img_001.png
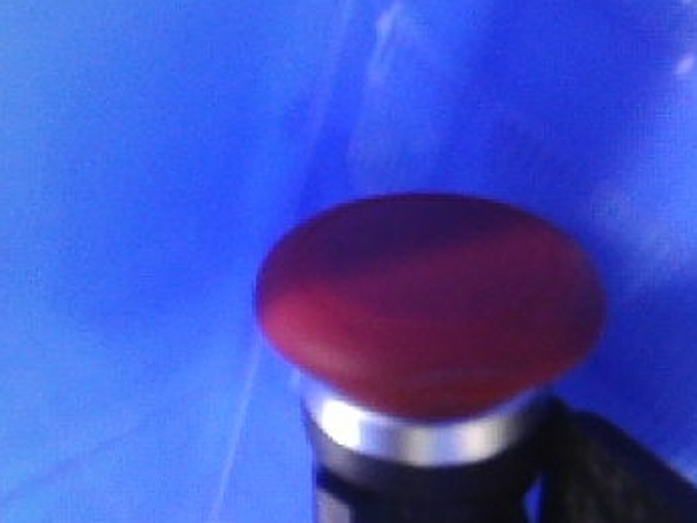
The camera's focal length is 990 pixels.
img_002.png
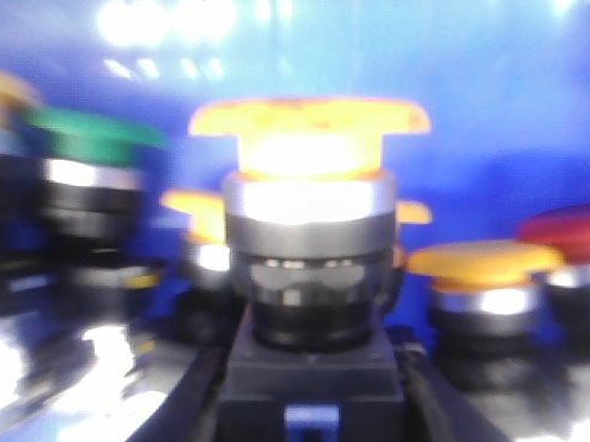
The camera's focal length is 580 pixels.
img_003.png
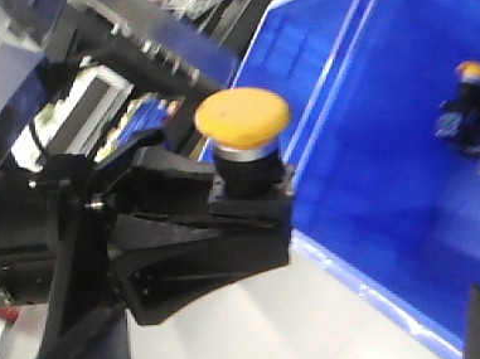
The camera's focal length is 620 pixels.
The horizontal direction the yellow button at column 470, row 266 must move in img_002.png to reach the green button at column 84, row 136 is left.
